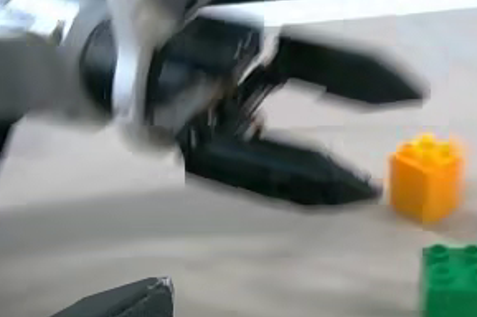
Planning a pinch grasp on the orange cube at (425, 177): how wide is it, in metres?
I'd put it at 0.044 m.
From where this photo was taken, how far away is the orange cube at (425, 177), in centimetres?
Roughly 36.1 cm from the viewpoint.
